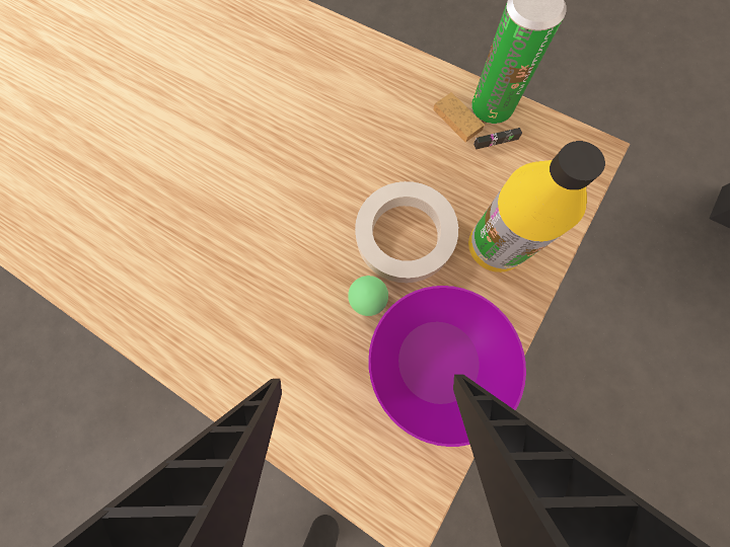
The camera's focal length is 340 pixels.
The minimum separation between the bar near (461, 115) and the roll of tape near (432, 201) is 8.9 centimeters.
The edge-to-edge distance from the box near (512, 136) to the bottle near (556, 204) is 9.3 centimeters.
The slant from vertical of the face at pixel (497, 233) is 0 degrees.
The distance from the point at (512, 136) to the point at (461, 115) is 6.6 centimeters.
